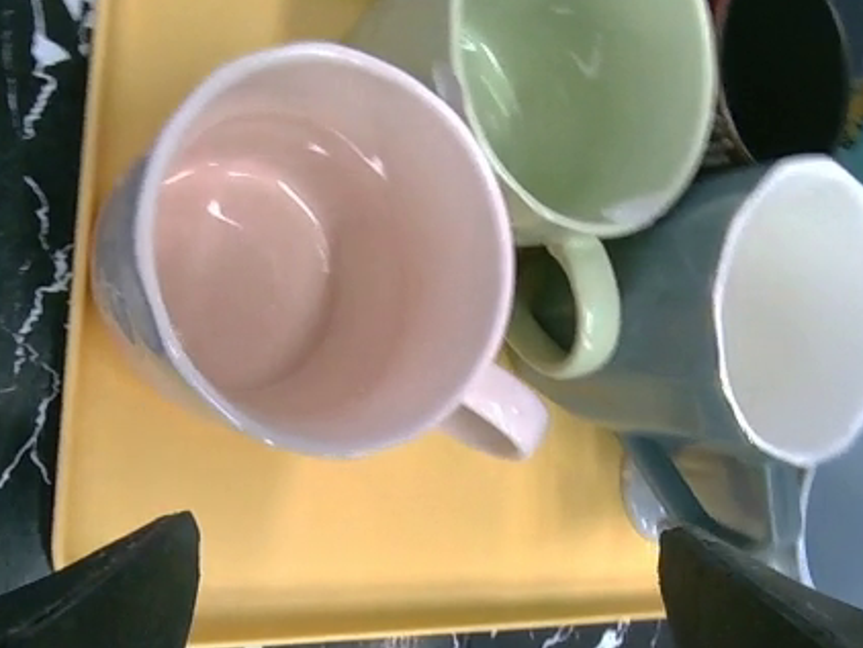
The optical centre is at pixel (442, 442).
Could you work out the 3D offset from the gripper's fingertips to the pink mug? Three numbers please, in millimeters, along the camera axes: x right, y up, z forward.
[-41, 75, 102]
